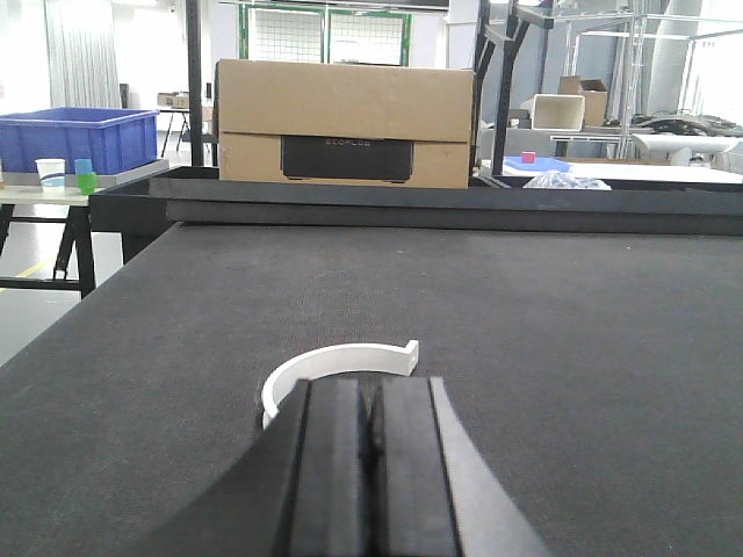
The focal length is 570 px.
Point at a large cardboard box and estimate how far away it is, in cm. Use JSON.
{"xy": [345, 122], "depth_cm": 105.6}
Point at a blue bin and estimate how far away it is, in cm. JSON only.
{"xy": [76, 139], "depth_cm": 150.6}
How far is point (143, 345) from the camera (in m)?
0.55
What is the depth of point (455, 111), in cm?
106.3
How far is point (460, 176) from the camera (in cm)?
109.7
